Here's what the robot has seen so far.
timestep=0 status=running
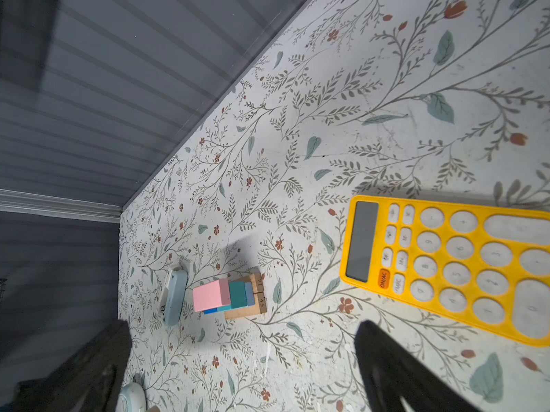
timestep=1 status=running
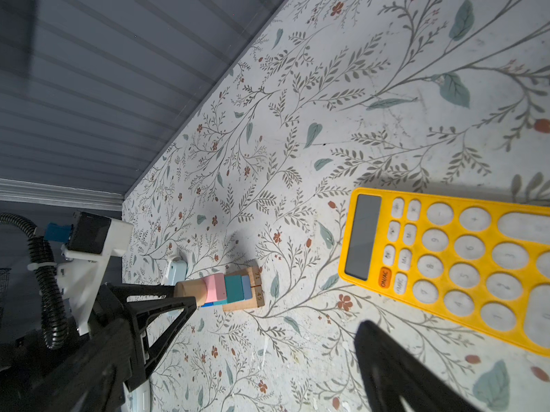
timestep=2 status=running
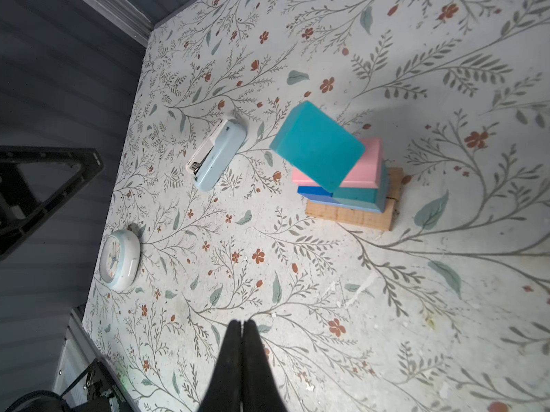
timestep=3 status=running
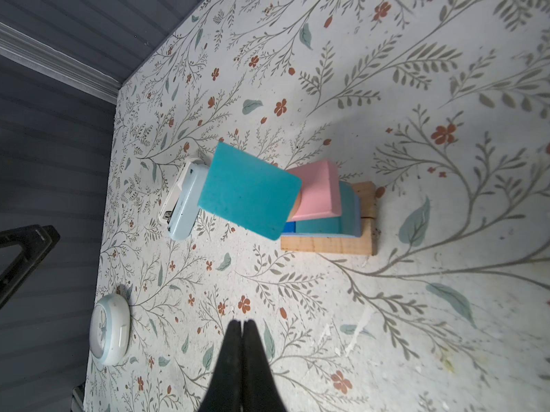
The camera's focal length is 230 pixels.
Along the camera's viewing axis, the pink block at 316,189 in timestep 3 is 5.3 inches out.
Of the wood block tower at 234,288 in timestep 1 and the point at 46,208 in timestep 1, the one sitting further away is the point at 46,208 in timestep 1.
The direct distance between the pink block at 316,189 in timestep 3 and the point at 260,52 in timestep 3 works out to 8.8 inches.
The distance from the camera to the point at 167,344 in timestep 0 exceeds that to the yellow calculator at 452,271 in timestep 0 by 10.0 inches.
